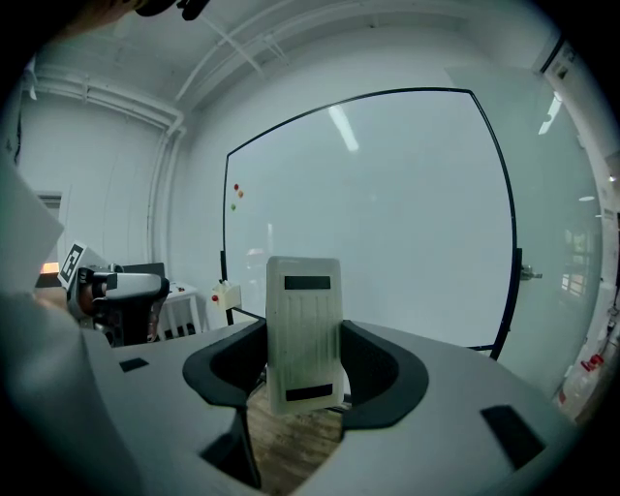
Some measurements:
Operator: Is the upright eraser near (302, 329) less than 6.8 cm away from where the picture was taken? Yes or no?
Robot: No
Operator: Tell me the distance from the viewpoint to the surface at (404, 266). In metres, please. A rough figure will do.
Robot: 0.37 m
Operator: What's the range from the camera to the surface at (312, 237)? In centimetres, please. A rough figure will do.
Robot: 50 cm
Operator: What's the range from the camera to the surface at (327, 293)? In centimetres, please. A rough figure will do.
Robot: 10 cm
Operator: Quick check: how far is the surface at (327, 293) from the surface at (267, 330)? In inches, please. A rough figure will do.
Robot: 2 in
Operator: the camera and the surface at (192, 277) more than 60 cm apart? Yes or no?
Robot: Yes
